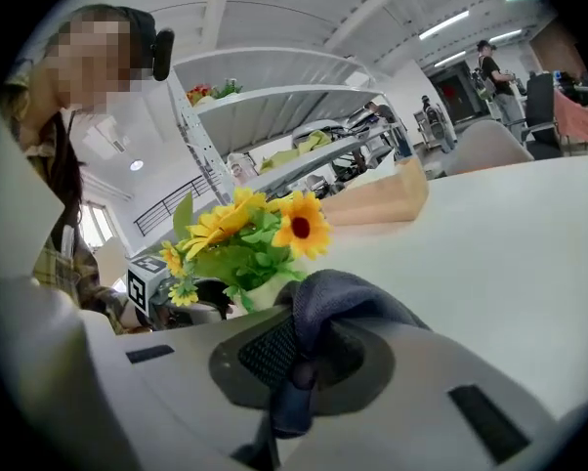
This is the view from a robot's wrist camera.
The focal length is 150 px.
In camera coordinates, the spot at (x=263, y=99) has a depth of 61.8 cm.
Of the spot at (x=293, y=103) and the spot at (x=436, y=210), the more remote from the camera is the spot at (x=293, y=103).
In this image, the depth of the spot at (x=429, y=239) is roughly 14.7 cm.
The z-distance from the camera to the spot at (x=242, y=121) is 74.8 cm.
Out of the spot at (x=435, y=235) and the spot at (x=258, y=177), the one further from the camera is the spot at (x=258, y=177).
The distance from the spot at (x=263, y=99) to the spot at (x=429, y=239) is 94.3 cm.
